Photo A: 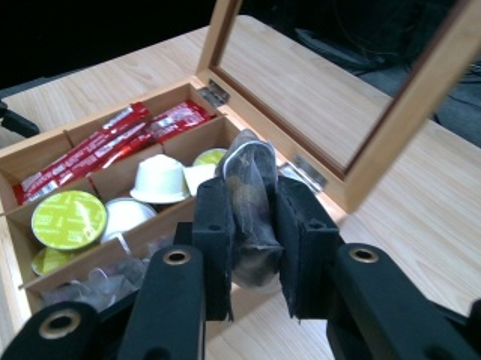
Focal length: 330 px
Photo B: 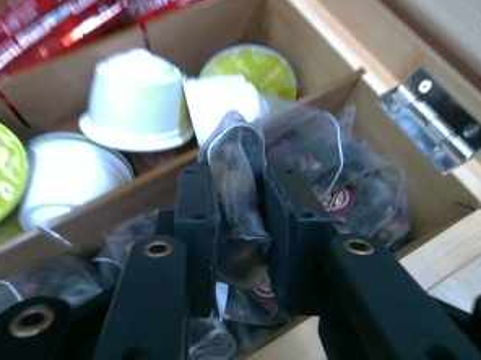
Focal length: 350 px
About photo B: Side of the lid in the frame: right.
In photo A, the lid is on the left.
